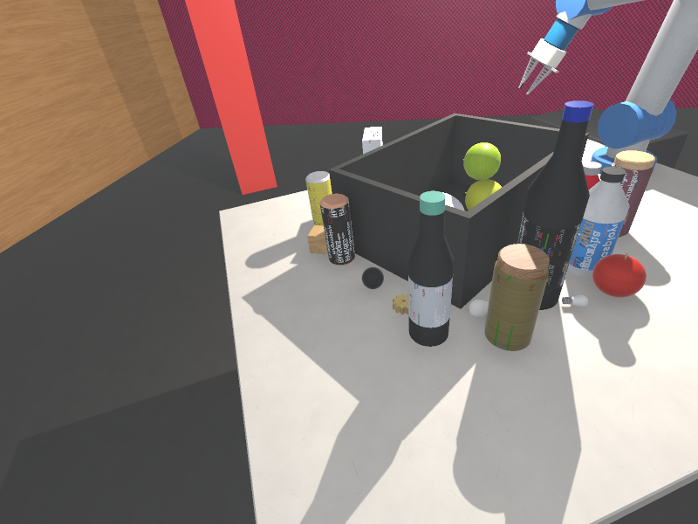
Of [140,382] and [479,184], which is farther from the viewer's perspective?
[140,382]

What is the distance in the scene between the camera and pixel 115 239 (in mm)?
2252

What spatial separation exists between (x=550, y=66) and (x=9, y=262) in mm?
2803

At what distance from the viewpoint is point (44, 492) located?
108.2 centimetres

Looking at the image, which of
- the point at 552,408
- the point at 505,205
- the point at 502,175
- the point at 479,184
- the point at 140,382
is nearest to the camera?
the point at 552,408

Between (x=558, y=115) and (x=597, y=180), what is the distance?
156.8 cm

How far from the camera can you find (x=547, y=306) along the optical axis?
59.5 centimetres

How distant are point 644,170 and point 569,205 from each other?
28.4cm

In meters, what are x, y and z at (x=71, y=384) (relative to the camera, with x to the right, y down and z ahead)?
(-1.022, 0.451, 1.391)

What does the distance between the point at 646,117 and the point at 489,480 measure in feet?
2.838

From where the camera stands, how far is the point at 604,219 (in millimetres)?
582

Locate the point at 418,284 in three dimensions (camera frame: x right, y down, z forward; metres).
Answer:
(0.092, 0.029, 0.501)

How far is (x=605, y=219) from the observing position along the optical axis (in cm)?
58.1

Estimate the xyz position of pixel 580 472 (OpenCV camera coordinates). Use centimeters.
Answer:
(24.8, 22.4, 40.5)

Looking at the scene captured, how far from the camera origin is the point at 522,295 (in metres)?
0.473

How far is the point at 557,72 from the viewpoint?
1093 millimetres

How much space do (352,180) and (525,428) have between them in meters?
0.454

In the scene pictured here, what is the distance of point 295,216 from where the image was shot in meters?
0.932

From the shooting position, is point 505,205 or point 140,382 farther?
point 140,382

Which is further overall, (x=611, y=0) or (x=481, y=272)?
(x=611, y=0)

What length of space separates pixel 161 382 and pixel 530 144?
1.372 meters

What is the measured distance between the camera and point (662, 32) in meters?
0.759

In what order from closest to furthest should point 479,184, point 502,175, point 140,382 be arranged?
point 479,184 → point 502,175 → point 140,382
